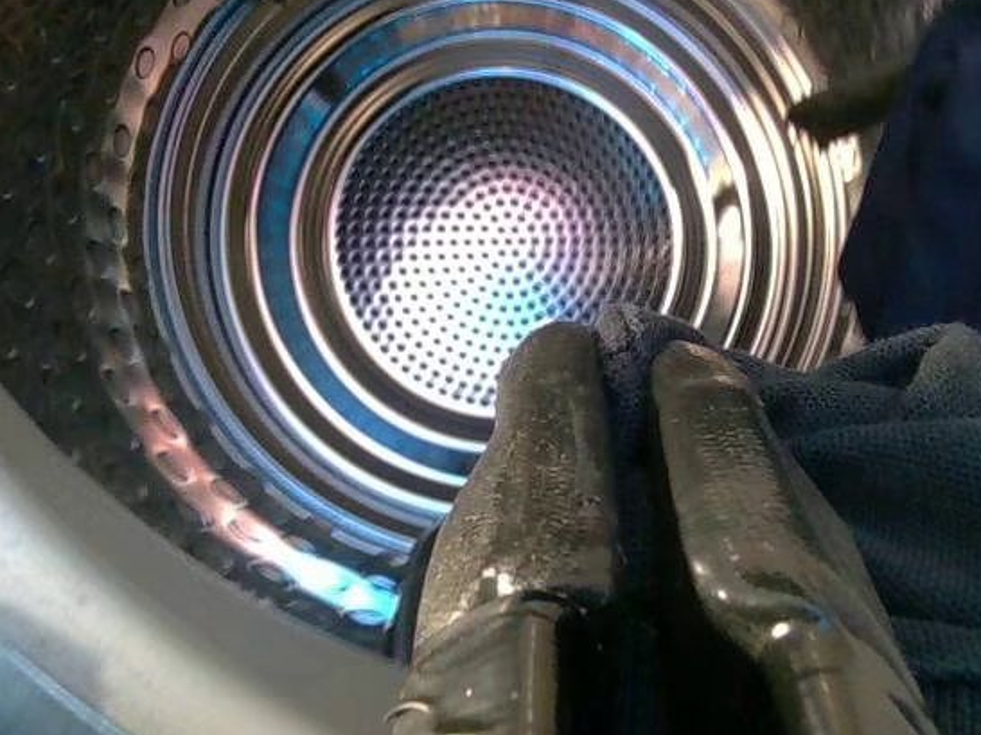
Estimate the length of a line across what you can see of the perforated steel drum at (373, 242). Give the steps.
True size ≈ 55.7 cm
Endpoints: (114, 396), (776, 4)
Size in the image = √((776 − 114)² + (396 − 4)²) = 769 px
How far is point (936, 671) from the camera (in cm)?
7.0
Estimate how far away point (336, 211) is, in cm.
61.9
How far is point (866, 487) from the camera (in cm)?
8.6
